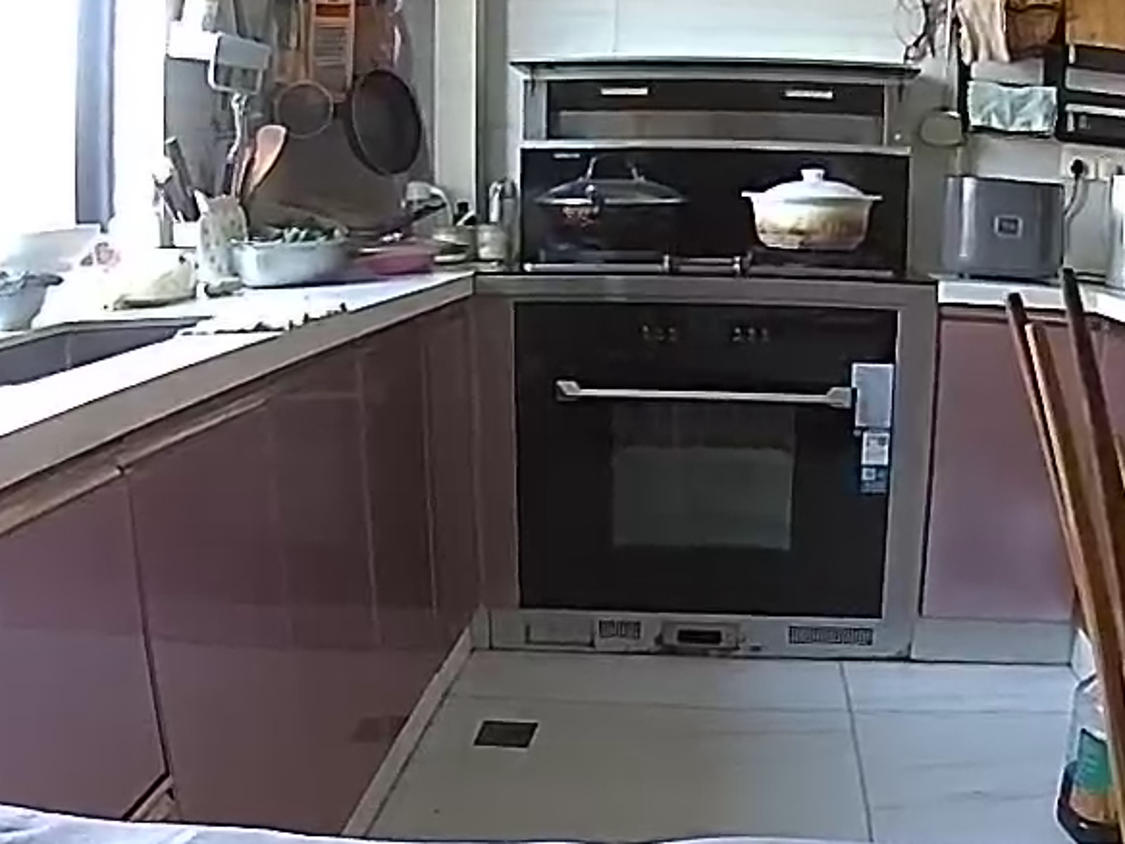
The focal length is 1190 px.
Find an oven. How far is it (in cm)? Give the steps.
Pixel: (715, 444)
Edge pixels: (518, 457), (925, 471)
Apparent size = √((925 − 518)² + (471 − 457)²) = 407 px
True size ≈ 79.9 cm
Distance from the camera = focal length × true size / apparent size = 1190 × 79.9 / 407 = 233.6 cm
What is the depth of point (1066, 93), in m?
2.506
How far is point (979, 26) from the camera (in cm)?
243.9
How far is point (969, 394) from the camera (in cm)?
223.5
